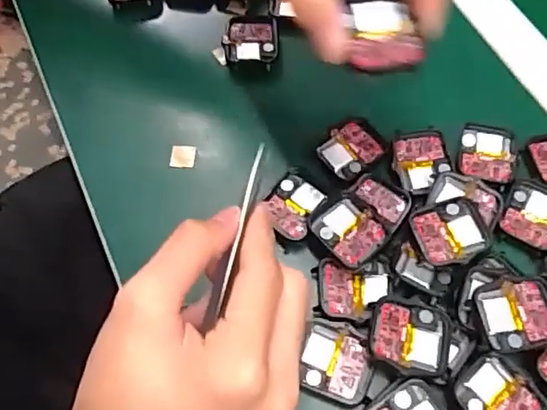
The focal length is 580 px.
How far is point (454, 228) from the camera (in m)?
0.332
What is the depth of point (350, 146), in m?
0.367
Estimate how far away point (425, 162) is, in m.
0.357
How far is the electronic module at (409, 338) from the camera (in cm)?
30.5
